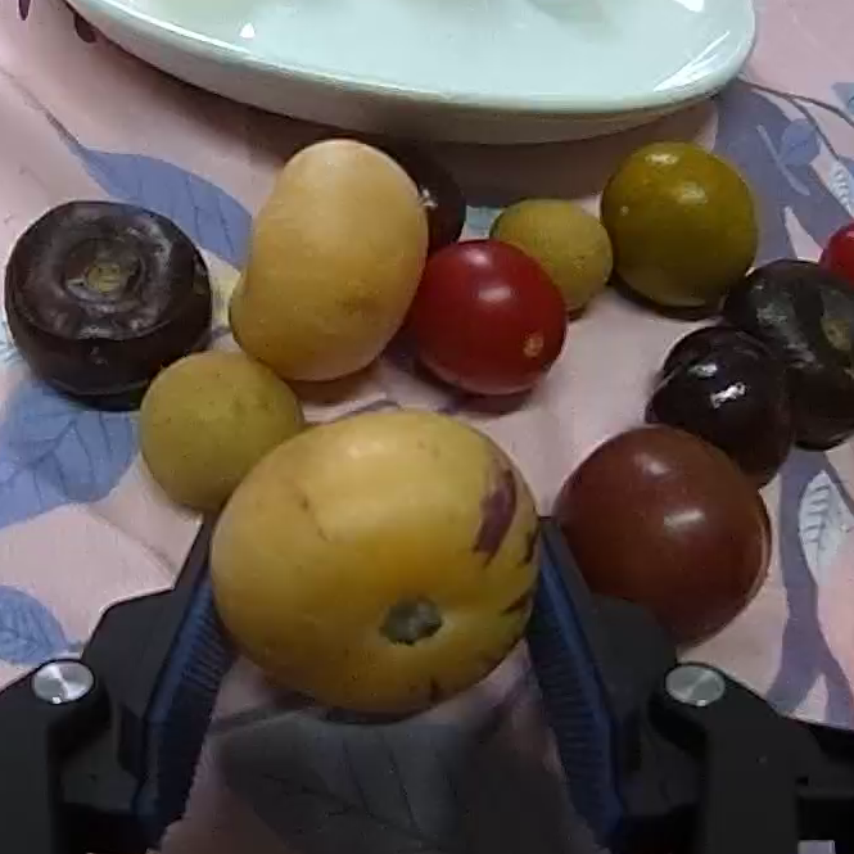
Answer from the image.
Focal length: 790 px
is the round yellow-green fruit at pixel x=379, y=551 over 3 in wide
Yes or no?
No.
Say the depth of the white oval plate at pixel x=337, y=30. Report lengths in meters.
0.232
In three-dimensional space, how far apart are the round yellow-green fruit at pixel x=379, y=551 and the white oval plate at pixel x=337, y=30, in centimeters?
18.6
